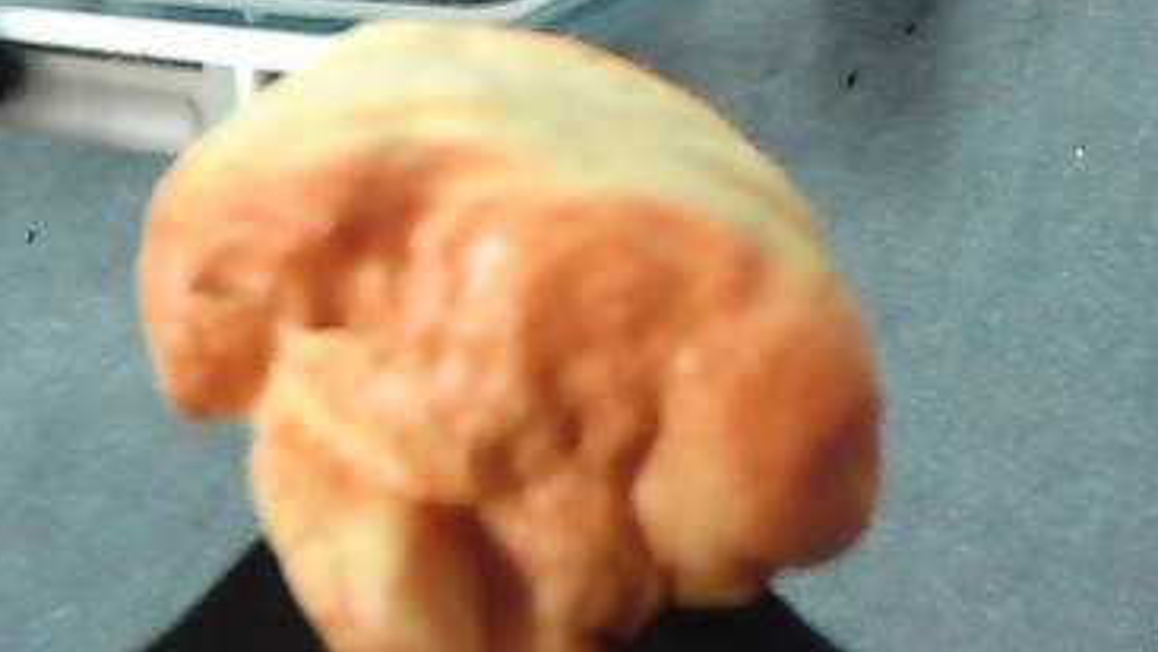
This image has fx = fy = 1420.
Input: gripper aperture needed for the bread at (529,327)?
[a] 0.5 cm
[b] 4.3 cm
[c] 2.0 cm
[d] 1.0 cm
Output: b
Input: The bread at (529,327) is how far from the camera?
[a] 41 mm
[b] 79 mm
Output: b
